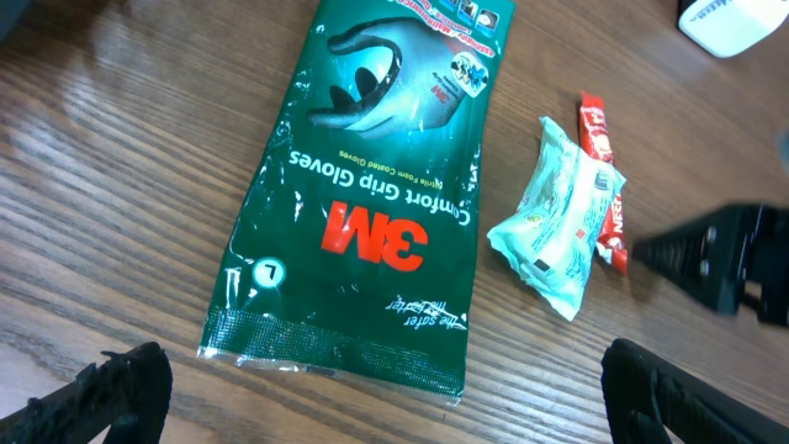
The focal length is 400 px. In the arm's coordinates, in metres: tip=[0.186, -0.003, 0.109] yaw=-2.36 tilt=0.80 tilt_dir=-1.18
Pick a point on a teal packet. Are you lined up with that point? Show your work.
Teal packet: pixel (340, 302)
Spot straight below the gripper: (305, 346)
Gap right in the picture: about 0.016 m
Gap up in the picture: about 0.022 m
Picture right, in the arm's axes = (cos(yaw), sin(yaw)) = (cos(-2.36), sin(-2.36)) = (-0.710, -0.704)
Picture up, in the arm's axes = (-sin(yaw), cos(yaw)) = (0.704, -0.710)
Move = gap right * picture right + gap up * picture up = 0.016 * (-0.710, -0.704) + 0.022 * (0.704, -0.710) = (0.004, -0.027) m
New position = tip + move = (0.186, -0.003) + (0.004, -0.027) = (0.190, -0.030) m
Length of the move = sqrt(0.004^2 + (-0.027)^2) = 0.027 m
Lined up (within 0.02 m)? 0.027 >= 0.02, so no
